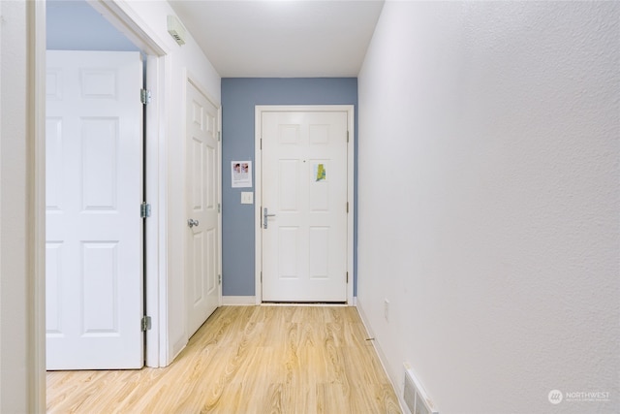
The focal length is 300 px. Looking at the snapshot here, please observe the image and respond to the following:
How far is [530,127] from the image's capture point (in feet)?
2.11

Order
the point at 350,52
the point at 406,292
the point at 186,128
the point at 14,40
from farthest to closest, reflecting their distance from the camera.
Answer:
the point at 350,52, the point at 186,128, the point at 406,292, the point at 14,40

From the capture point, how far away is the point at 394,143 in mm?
1750

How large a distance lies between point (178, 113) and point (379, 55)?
1.50 metres

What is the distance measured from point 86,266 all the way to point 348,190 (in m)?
2.29

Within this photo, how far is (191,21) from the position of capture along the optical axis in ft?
7.18

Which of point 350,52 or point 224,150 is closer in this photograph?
point 350,52

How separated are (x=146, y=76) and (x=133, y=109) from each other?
0.81ft

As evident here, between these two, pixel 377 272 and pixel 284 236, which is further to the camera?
pixel 284 236

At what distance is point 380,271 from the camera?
210 cm

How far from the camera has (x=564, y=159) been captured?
1.83 feet

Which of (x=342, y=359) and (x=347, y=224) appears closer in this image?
(x=342, y=359)

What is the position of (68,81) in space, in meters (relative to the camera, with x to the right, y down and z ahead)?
(-1.49, -0.77, 1.84)

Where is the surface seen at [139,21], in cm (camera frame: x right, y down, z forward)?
(-92, -100, 161)

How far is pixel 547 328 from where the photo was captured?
60 cm

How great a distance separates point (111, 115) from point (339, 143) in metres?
2.04

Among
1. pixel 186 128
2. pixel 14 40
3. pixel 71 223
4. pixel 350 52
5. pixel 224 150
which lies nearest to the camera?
pixel 14 40

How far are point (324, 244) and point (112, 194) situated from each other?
1.99m

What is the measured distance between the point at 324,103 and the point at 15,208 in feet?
8.93

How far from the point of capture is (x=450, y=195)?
1027 millimetres

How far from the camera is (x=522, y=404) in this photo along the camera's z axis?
0.67 m

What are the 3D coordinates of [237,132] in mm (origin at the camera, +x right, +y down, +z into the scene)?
(-767, -793, 3172)

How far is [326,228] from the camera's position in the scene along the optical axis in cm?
320
